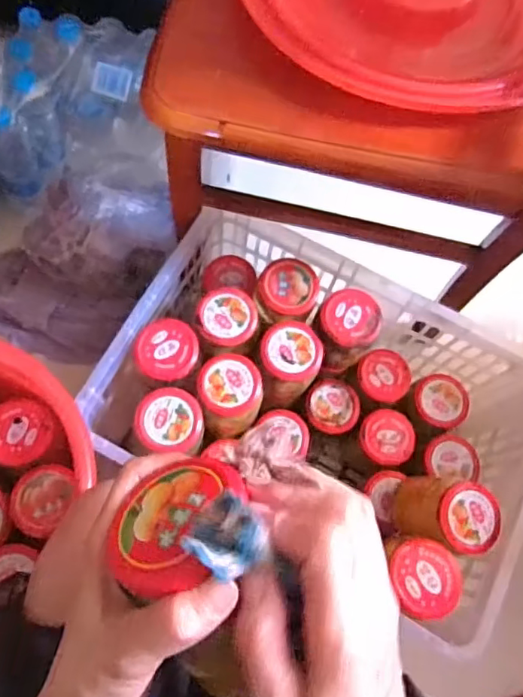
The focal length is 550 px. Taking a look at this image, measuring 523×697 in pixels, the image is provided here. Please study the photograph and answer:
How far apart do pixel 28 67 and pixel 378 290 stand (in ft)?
1.990

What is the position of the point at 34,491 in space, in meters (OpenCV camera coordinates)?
(-0.235, 0.148, 0.571)

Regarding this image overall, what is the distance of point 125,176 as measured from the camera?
2.314 ft

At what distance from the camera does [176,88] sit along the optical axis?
51.3cm

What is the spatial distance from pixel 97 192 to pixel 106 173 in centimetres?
2.7

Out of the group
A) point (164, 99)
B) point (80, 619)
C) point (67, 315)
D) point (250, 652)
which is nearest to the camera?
point (250, 652)

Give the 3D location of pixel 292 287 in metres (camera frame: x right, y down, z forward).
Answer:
(0.036, -0.074, 0.659)

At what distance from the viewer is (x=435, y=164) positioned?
0.510 m

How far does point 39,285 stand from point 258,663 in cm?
72.9

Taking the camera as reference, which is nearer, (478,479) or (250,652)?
(250,652)

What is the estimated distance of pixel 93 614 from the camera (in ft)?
0.860

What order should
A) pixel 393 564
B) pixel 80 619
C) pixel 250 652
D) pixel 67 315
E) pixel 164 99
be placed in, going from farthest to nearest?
pixel 67 315 → pixel 393 564 → pixel 164 99 → pixel 80 619 → pixel 250 652

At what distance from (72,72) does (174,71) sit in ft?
1.233

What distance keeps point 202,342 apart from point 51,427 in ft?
0.632

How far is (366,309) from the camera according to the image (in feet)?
2.164

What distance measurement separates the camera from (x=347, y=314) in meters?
0.657

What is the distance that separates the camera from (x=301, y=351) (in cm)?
64.7

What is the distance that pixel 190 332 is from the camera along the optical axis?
2.077ft

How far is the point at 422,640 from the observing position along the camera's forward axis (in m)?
0.553

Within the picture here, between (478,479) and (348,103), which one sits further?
(478,479)

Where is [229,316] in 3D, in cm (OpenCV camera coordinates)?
(-3.9, -3.8, 64.9)

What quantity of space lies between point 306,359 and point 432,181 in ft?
0.772

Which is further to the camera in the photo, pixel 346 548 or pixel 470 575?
pixel 470 575
